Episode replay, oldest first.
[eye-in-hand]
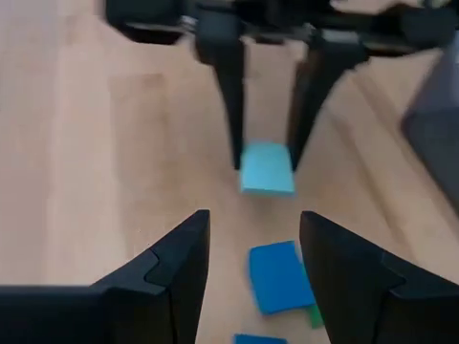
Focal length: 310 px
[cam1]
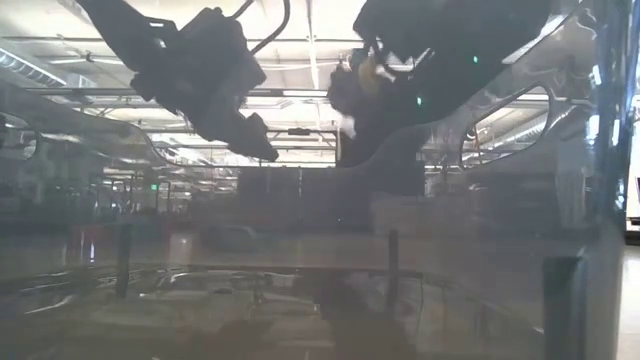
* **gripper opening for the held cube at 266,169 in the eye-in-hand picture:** 0.030 metres
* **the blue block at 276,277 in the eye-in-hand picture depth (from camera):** 0.179 metres
